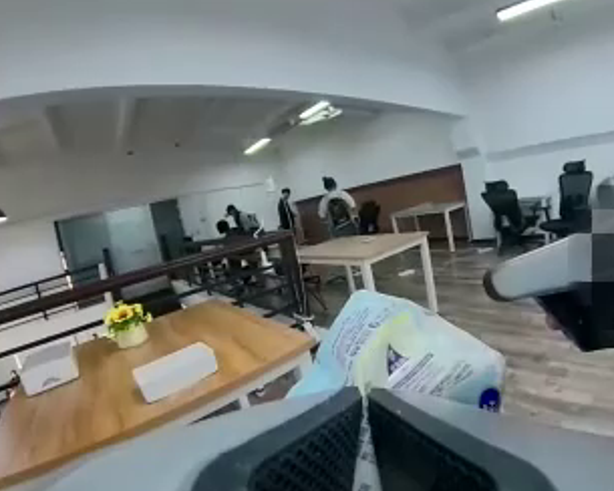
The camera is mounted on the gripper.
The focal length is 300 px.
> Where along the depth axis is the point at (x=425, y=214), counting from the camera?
4.4 metres
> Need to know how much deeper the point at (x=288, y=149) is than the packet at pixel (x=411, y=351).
5.9 metres
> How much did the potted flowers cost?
The photo doesn't show what the flowers cost, so I can't tell.
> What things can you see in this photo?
There are wooden tables, a pot of yellow flowers, white boxes, a light blue and white packet, black office chairs, a dark railing, ceiling lights and some people.
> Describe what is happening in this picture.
A gripper is holding a light-coloured plastic packet in an office-like room, with tables and chairs around and several people in the background.
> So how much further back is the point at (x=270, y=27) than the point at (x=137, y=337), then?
1.1 metres
